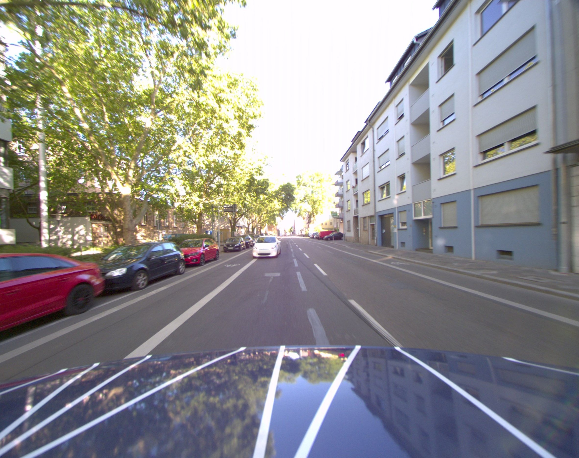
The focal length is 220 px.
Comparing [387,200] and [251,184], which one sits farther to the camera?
[251,184]

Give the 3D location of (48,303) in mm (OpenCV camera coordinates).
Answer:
(-4536, 1390, 4012)

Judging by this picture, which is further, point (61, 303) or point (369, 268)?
point (369, 268)

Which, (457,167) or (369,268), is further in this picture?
(457,167)

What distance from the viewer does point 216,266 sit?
1211 centimetres

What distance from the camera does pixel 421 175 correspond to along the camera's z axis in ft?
52.3

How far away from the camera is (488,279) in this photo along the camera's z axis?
25.1ft

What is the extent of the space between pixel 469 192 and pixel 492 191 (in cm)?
112

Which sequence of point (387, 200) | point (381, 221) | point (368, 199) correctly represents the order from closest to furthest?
point (387, 200)
point (381, 221)
point (368, 199)

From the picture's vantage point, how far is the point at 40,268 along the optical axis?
415 centimetres

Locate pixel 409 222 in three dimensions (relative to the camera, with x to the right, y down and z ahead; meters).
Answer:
(8.61, -0.49, 16.34)

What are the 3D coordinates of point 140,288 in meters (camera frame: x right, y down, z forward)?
(-4.63, 1.85, 6.73)

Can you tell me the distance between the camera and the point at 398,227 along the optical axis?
707 inches

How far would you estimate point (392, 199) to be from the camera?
1888 centimetres

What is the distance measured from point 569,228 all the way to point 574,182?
1.40 m

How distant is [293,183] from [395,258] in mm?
32299

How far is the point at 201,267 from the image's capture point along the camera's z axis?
38.4ft

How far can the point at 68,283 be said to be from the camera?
4463mm

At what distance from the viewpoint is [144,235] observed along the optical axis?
36.6 metres

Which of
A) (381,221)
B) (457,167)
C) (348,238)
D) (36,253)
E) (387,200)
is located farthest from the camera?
(348,238)

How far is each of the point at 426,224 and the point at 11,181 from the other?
31.4m

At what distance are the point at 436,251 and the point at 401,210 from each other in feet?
16.0

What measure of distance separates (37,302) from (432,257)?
1595 centimetres
